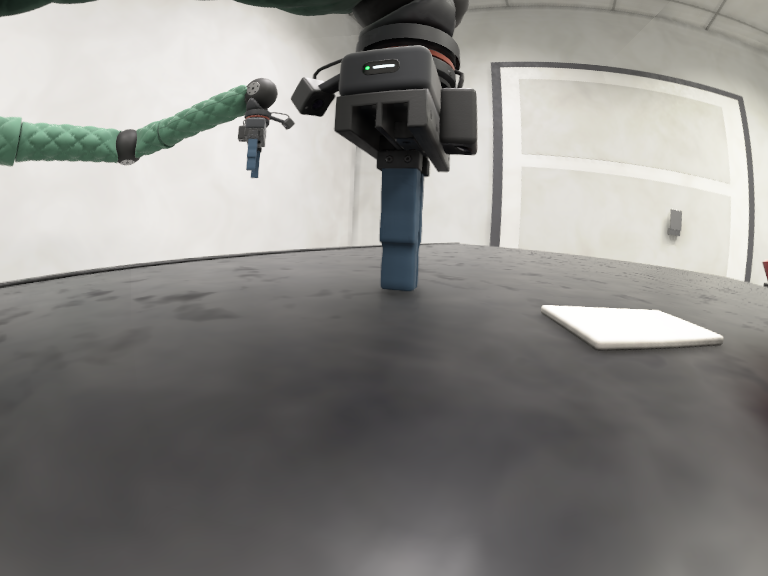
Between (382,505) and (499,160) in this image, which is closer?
(382,505)

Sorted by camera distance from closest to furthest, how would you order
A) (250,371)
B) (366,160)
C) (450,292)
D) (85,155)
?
1. (250,371)
2. (450,292)
3. (85,155)
4. (366,160)

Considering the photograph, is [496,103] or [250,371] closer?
[250,371]

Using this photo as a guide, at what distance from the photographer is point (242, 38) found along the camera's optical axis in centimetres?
150.0

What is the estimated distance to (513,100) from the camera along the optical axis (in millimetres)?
2135

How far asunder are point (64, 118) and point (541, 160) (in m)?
2.943

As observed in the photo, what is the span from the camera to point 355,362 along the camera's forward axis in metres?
0.092

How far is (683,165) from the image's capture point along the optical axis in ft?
5.180

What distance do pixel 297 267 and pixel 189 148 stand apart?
5.433ft

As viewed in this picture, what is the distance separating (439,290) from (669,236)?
103.67 inches

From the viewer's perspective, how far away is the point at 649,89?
5.193 feet

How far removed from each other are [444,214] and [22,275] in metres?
2.808

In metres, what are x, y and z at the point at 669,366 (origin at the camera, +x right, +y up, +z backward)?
(0.103, -0.028, -0.081)

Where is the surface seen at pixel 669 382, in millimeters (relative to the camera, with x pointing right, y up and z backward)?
(90, -30, -70)

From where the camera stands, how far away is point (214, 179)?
5.312 ft

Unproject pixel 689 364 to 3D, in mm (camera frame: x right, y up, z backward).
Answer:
(116, -29, -80)

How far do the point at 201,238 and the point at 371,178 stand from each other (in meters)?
1.717

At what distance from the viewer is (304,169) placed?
2308mm

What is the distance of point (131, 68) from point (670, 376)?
6.406 feet

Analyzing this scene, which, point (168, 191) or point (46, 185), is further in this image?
point (168, 191)

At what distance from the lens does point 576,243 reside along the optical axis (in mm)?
2105

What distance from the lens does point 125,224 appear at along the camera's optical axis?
1.178 metres

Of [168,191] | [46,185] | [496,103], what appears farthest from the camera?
[496,103]
